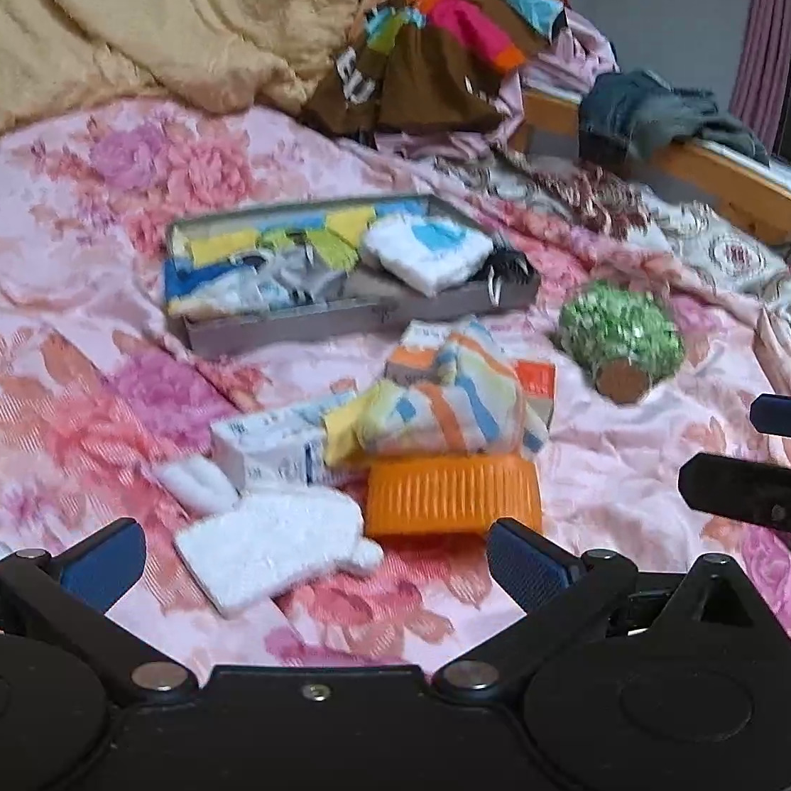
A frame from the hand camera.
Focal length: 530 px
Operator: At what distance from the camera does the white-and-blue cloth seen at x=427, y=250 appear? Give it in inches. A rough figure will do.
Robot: The white-and-blue cloth seen at x=427, y=250 sits about 18 inches away.
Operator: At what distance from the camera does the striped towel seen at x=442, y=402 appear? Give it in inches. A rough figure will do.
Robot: The striped towel seen at x=442, y=402 sits about 11 inches away.
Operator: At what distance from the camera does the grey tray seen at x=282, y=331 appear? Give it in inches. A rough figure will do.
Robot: The grey tray seen at x=282, y=331 sits about 17 inches away.
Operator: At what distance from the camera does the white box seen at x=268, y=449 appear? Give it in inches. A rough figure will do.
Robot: The white box seen at x=268, y=449 sits about 11 inches away.
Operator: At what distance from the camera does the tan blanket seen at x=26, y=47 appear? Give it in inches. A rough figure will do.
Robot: The tan blanket seen at x=26, y=47 sits about 23 inches away.
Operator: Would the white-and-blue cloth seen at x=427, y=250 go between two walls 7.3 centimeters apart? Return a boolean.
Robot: False
